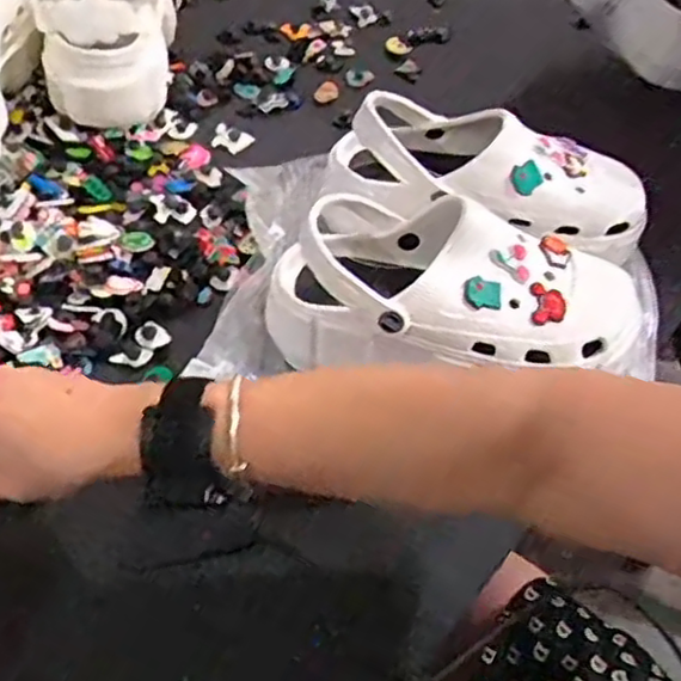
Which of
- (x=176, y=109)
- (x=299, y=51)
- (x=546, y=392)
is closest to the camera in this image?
(x=546, y=392)

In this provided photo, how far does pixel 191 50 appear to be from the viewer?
2.668 ft

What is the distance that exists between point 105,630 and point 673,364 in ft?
2.477

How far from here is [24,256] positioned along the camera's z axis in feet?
1.993

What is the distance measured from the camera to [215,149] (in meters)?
0.718

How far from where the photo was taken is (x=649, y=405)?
0.372 metres

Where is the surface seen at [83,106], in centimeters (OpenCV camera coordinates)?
(-22.5, -20.4, 69.1)

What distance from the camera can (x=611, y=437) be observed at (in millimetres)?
374

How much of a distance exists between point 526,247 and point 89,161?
38.7cm

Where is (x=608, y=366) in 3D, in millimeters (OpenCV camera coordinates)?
(176, 17, 514)

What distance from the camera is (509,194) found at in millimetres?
577

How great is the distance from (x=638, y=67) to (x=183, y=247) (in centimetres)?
45.7

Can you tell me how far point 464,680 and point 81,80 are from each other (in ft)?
1.903

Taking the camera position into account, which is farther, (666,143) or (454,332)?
(666,143)

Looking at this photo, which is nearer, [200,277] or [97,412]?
[97,412]

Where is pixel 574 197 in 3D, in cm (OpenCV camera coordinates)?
(17.6, -10.8, 59.2)

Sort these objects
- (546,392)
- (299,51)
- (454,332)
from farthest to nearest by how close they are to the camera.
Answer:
(299,51) → (454,332) → (546,392)

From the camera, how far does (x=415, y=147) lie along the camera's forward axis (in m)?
0.646

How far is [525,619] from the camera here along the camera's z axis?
636 millimetres

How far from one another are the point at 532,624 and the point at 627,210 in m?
0.336

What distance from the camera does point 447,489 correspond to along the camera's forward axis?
1.295 feet

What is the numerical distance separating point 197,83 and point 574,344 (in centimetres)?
46.0

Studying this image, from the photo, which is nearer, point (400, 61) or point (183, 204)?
point (183, 204)
